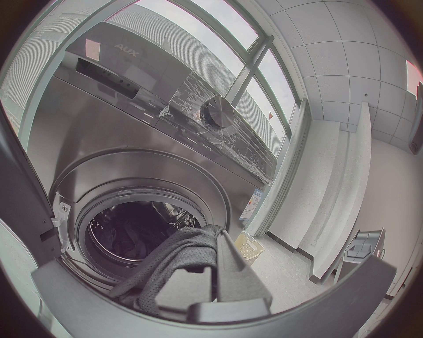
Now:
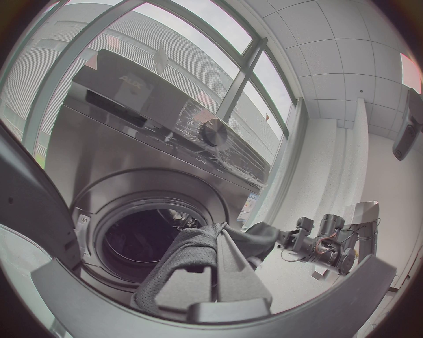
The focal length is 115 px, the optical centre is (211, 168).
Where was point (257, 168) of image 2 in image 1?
[264, 161]
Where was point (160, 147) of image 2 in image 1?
[155, 125]
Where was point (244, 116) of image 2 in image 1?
[246, 114]
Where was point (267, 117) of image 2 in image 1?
[270, 116]
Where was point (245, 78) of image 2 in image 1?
[249, 73]
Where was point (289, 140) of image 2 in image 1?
[291, 141]
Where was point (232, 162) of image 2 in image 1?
[237, 150]
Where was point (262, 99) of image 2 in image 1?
[265, 98]
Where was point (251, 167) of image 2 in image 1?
[258, 159]
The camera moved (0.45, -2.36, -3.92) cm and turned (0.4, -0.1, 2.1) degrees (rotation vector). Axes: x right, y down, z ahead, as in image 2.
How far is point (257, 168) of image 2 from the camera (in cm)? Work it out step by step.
In image 1: (264, 161)
Lens distortion: small
With the camera's turn undone = (264, 161) rotated by (-0.4, 0.1, -2.1) degrees = (264, 160)
Shift in y = 160 - 168 = -8 px, too small to triangulate
Depth ≈ 35.4 cm
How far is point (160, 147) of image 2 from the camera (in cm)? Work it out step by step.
In image 1: (155, 125)
Lens distortion: too large to triangulate
Depth ≈ 19.1 cm
